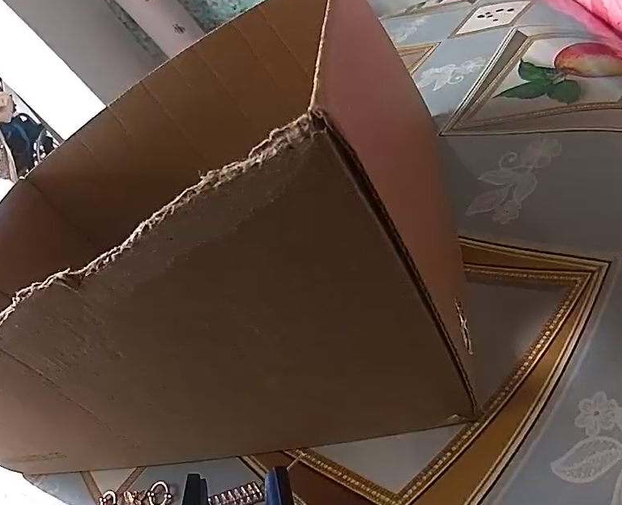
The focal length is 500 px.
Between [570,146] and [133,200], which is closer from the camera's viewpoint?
[570,146]

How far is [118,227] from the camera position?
39.6cm

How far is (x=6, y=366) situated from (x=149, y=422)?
0.200 ft

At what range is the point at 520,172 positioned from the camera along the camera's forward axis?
0.22 meters

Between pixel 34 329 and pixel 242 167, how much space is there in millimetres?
94

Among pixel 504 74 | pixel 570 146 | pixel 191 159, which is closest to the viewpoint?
pixel 570 146

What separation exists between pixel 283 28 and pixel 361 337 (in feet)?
0.72

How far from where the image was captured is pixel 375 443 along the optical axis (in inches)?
6.59

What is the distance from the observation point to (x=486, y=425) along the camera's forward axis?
151 millimetres

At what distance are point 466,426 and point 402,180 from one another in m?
0.08

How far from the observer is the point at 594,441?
0.12 m

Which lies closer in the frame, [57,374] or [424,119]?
[57,374]

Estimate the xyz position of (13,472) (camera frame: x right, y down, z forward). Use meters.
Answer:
(-0.205, 0.145, 0.274)

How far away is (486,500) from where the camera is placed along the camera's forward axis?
132mm

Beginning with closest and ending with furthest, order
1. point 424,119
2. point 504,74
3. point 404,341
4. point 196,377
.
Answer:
point 404,341 < point 196,377 < point 424,119 < point 504,74

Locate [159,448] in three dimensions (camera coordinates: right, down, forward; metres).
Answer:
(-0.065, 0.084, 0.197)

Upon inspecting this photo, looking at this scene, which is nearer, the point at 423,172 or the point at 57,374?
the point at 57,374

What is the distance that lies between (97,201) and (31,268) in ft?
0.25

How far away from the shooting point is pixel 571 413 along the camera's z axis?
0.443 ft

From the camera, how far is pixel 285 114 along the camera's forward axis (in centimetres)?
32.0

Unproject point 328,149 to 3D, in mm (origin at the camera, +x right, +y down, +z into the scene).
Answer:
(4, -20, 95)

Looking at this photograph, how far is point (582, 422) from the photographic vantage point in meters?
0.13

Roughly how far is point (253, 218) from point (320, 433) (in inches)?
3.78
